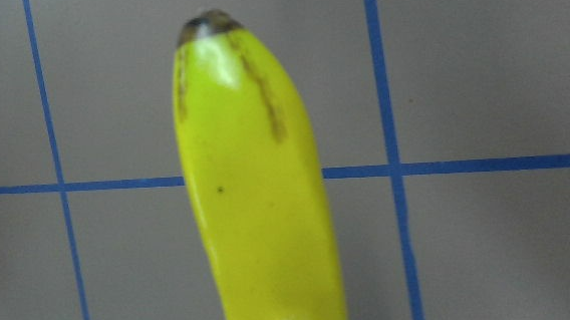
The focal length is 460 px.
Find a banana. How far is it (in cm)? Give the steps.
Location: (243, 127)
Edge pixels: (190, 196), (320, 169)
Apparent size = √((320 − 190)² + (196 − 169)²) = 133 px
True size ≈ 3.4 cm
Depth = focal length × true size ÷ apparent size = 460 × 3.4 ÷ 133 = 11.8 cm
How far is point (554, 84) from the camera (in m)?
0.336
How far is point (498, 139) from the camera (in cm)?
35.5
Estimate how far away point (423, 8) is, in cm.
36.7
